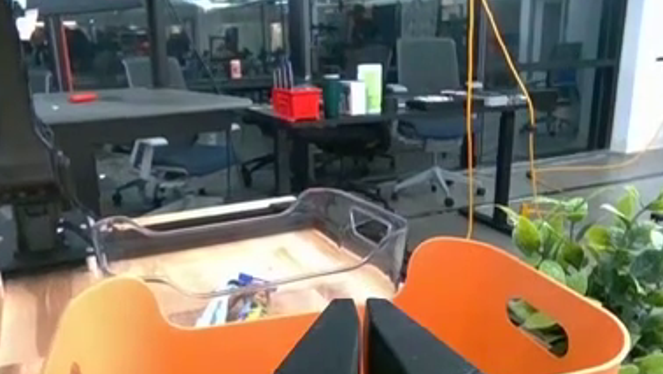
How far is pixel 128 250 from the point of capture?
756 mm

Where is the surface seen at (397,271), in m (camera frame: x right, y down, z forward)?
(0.075, 0.097, 0.653)

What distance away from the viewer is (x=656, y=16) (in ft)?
15.645

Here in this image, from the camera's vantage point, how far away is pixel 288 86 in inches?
112.06

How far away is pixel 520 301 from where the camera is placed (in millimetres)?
360

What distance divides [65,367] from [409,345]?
25.8 centimetres

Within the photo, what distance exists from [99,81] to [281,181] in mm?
1298

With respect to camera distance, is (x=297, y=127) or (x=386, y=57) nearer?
(x=297, y=127)

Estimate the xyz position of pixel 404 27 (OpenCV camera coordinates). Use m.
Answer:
(0.543, -1.203, 4.409)

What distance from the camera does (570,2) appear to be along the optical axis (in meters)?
4.847

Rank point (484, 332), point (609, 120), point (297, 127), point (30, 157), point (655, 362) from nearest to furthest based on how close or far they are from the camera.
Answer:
1. point (655, 362)
2. point (484, 332)
3. point (30, 157)
4. point (297, 127)
5. point (609, 120)

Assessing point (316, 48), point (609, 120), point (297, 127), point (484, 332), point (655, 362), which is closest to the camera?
point (655, 362)

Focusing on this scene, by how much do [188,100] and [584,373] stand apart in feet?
4.091

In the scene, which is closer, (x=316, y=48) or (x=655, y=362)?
(x=655, y=362)

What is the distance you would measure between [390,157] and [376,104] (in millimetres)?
837

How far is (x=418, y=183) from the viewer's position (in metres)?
3.751

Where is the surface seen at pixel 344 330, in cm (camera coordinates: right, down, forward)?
(0.2, 2.2, 8.7)

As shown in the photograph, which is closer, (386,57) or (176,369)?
(176,369)

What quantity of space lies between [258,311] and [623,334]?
33.8cm

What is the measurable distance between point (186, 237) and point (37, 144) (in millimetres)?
237

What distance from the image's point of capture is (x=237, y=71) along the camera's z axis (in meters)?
3.609

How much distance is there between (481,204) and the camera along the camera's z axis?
360.3 centimetres

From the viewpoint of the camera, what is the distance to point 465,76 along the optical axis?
145.78 inches
